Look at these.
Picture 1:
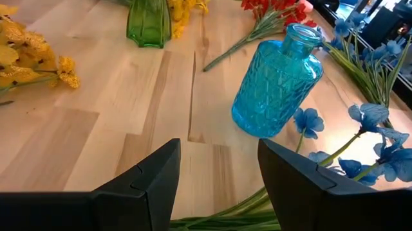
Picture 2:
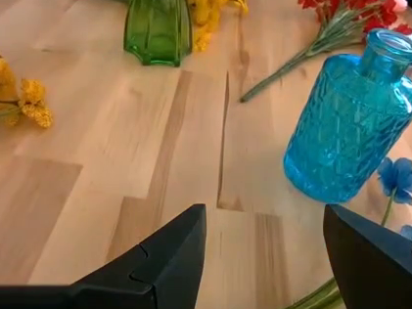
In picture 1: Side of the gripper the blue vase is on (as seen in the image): right
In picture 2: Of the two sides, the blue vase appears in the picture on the right.
